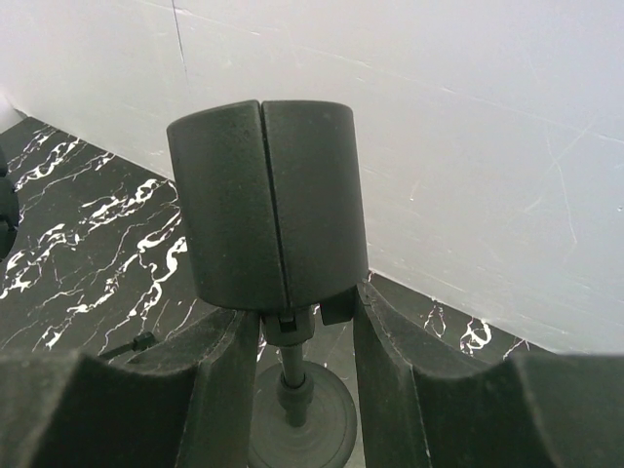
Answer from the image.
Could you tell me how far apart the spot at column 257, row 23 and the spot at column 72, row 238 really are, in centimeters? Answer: about 34.8cm
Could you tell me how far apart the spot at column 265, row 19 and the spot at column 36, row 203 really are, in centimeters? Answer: about 40.6cm
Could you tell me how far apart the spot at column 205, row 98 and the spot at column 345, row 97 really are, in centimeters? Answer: about 16.3cm
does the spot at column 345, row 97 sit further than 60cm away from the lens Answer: no
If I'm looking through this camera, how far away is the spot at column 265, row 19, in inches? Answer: about 11.8in
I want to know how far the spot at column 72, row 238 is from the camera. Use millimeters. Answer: about 470mm
